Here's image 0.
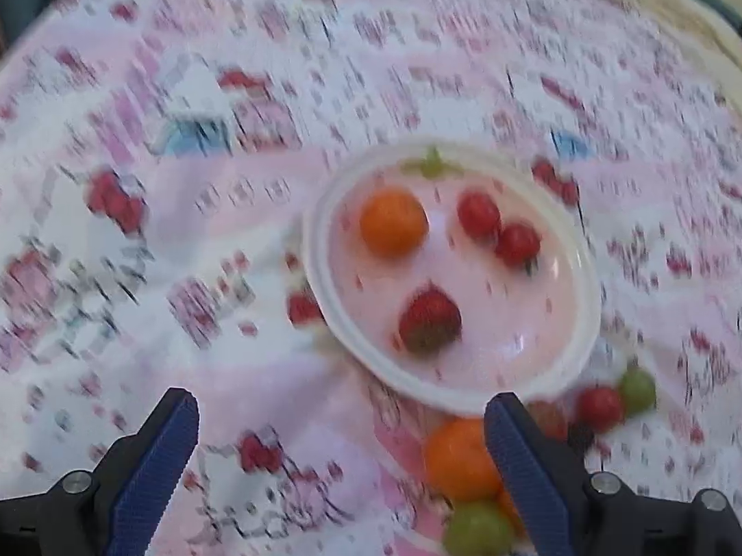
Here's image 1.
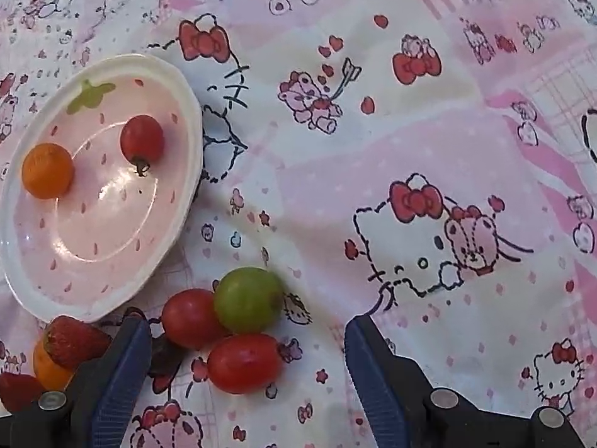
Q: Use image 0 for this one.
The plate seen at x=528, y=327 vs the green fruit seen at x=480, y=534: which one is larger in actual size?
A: plate
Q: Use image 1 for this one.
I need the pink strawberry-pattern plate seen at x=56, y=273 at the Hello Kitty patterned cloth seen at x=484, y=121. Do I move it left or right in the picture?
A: right
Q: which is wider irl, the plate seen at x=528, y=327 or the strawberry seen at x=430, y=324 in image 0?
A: plate
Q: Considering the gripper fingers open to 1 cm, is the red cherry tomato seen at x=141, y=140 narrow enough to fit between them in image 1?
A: no
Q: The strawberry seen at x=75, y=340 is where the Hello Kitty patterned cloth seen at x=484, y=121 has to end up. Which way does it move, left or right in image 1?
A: left
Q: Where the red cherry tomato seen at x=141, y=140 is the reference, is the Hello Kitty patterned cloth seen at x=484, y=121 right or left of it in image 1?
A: right
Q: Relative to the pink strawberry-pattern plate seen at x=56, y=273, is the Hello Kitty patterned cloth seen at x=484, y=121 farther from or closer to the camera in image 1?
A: closer
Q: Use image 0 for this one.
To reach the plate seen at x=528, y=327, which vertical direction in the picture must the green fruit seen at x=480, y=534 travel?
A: up
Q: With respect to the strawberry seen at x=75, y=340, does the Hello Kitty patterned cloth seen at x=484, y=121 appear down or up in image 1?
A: up
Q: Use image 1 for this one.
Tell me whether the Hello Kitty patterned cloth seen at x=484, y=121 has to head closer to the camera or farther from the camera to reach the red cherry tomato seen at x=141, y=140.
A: farther
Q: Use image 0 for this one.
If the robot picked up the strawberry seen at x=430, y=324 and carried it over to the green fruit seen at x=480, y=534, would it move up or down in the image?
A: down
